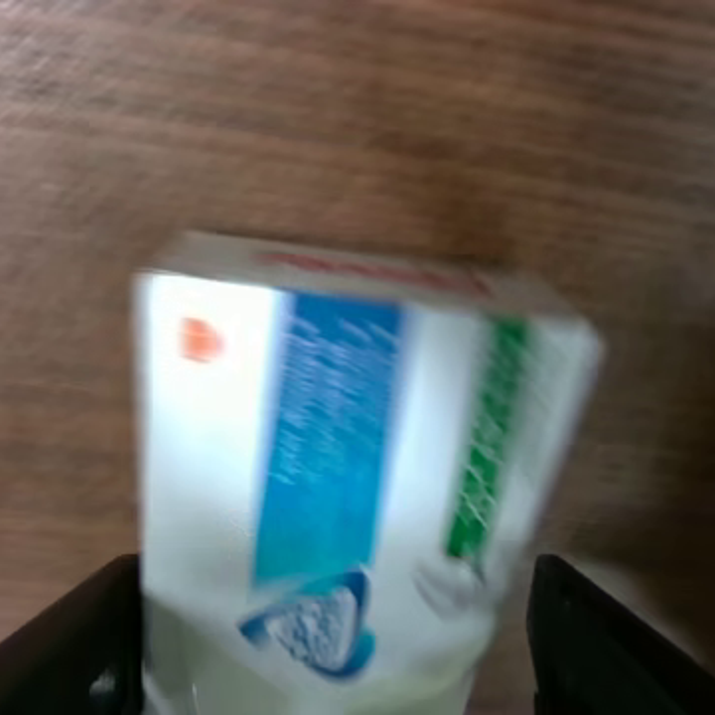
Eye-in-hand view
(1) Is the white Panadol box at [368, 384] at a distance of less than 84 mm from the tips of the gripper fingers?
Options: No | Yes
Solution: Yes
